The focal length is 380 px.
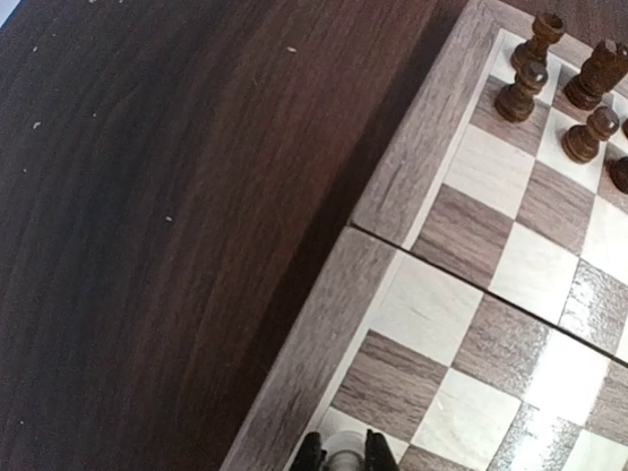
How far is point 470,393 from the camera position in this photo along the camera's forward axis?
0.11 m

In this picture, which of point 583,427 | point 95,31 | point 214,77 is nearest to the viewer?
point 583,427

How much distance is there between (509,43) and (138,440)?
0.829 ft

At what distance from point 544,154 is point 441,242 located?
60 millimetres

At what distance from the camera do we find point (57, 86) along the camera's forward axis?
20.7 centimetres

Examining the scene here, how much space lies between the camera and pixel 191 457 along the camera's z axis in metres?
0.14

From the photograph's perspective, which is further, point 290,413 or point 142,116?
point 142,116

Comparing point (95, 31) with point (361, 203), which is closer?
point (361, 203)

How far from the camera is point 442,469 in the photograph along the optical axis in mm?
109

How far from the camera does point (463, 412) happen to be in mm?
113

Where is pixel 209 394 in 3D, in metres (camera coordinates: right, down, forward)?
(-0.045, 0.067, 0.149)

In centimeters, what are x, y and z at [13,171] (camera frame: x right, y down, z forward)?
(-19.7, -4.4, 19.5)

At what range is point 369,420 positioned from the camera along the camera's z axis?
0.382ft

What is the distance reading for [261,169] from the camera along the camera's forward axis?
0.560 ft

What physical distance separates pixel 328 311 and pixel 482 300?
0.175ft

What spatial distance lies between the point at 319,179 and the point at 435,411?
4.15 inches

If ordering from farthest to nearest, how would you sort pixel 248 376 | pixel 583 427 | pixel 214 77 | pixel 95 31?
pixel 95 31 > pixel 214 77 > pixel 248 376 > pixel 583 427

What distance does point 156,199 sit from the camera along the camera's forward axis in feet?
0.57

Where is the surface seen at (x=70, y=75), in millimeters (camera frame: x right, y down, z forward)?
(-165, -108, 207)

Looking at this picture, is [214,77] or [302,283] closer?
[302,283]

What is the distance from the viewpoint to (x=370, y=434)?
86 mm

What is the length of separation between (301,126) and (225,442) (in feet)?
0.48

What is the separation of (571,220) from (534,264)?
0.085ft
